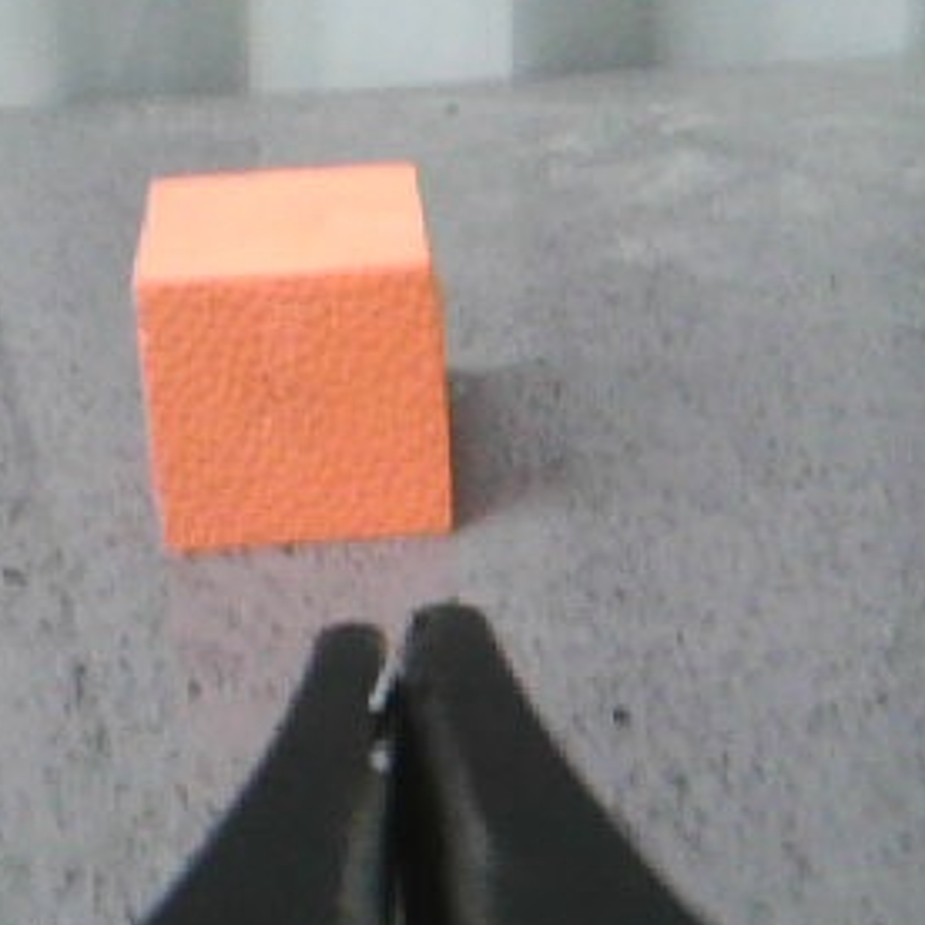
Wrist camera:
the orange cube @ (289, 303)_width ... 5.7 cm
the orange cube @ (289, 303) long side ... 8.1 cm
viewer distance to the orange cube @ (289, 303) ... 31.5 cm
